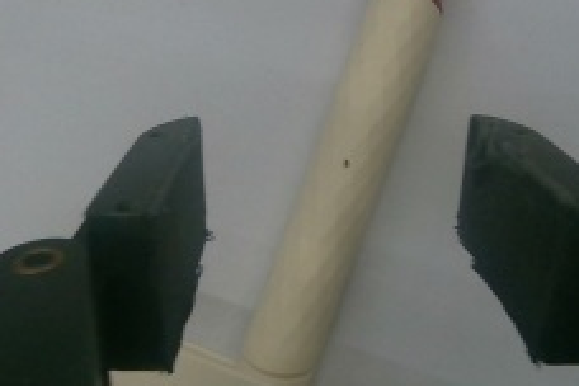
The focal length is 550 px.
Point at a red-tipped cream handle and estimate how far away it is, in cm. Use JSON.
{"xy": [389, 54], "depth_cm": 16.3}
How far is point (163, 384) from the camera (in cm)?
13.8
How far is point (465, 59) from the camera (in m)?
0.18
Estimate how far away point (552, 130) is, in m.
0.17
